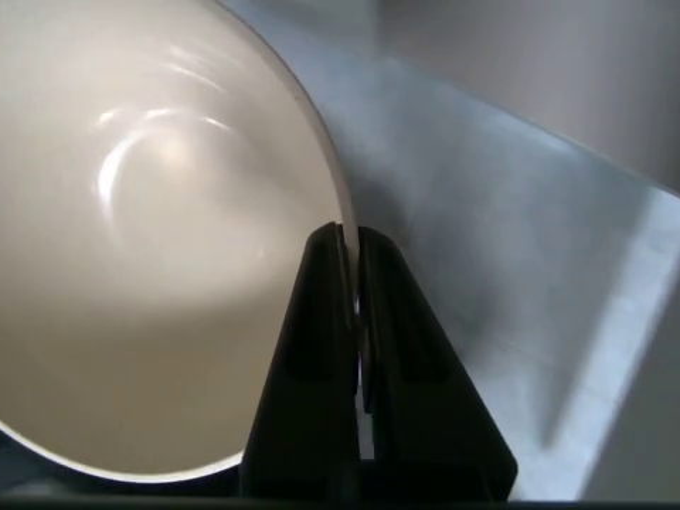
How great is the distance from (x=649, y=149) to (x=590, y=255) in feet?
0.573

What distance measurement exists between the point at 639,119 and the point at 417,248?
0.282 metres

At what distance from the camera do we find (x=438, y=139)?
62.0cm

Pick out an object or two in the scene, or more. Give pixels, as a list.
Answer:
- cream bowl (105,241)

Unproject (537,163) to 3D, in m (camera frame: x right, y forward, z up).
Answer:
(0.251, 0.608, 0.116)

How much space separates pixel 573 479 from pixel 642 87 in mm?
502

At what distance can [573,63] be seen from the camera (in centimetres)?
47.4

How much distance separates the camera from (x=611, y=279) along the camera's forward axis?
612 millimetres

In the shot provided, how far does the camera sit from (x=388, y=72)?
619mm

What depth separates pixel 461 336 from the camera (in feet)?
2.114

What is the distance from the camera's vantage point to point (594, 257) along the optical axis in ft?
2.007

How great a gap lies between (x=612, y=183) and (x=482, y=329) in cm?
24.5

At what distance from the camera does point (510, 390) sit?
2.116ft

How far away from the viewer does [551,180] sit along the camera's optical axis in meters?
0.608

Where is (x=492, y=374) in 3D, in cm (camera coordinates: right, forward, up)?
(20.5, 64.5, -16.3)
